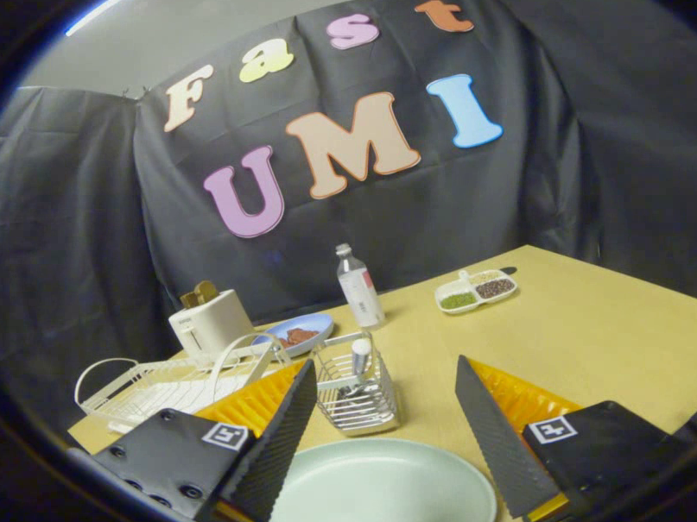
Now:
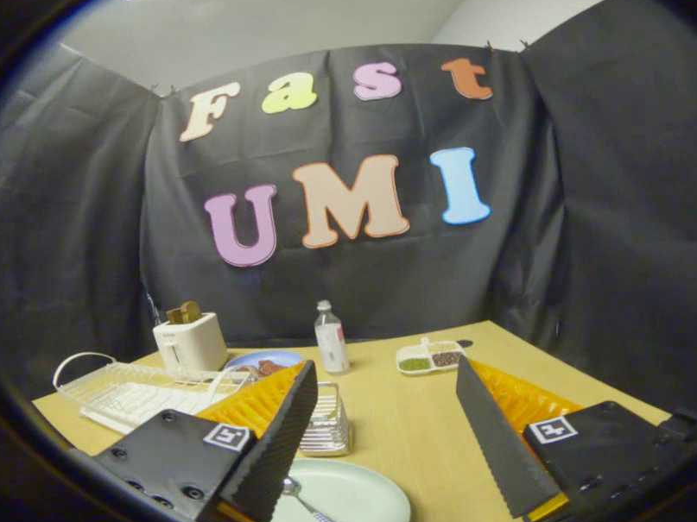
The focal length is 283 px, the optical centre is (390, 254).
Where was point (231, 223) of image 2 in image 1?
[233, 194]
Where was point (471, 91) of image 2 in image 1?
[451, 25]
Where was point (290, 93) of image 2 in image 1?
[266, 59]
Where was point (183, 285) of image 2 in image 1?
[198, 268]
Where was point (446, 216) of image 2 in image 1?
[457, 140]
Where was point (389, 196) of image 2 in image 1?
[392, 130]
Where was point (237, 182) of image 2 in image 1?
[231, 154]
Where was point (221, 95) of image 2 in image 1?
[196, 79]
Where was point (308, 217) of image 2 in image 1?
[311, 168]
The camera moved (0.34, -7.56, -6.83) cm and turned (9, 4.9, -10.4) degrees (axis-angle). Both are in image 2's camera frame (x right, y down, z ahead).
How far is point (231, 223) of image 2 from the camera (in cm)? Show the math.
Match in image 1: (233, 194)
Lens distortion: too large to triangulate
Estimated depth ~ 90.2 cm
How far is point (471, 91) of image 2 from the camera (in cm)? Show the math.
Match in image 1: (451, 25)
Lens distortion: too large to triangulate
Estimated depth ~ 92.0 cm
